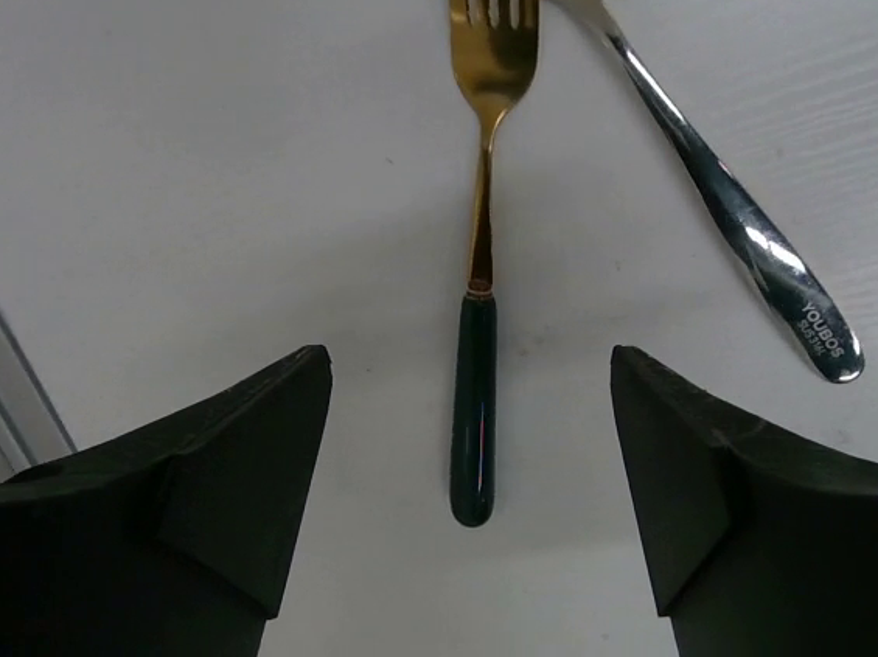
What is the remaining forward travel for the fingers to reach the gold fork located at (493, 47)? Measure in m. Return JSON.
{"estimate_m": 0.072}
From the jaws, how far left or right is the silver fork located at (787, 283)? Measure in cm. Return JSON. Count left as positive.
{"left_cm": -8.7}
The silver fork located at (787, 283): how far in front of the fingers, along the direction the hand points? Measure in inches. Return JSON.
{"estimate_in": 0.9}
